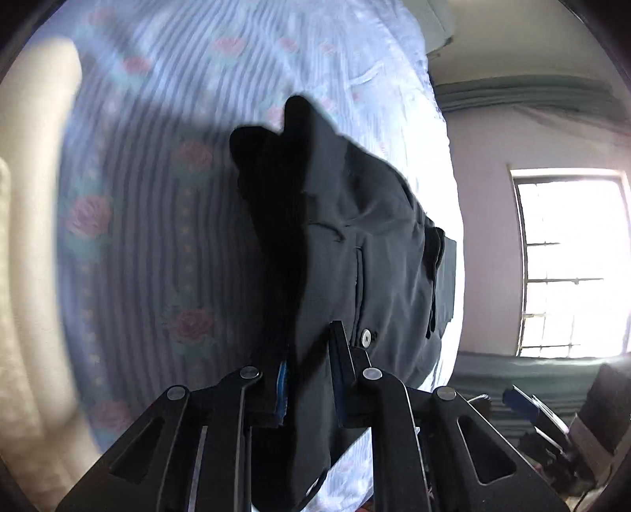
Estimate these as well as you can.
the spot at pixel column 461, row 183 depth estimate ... 156.8 centimeters
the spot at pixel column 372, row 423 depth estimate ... 6.0 centimeters
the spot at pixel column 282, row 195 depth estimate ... 11.6 centimeters
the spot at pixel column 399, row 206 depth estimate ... 22.9 centimeters
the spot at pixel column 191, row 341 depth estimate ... 9.6 centimeters
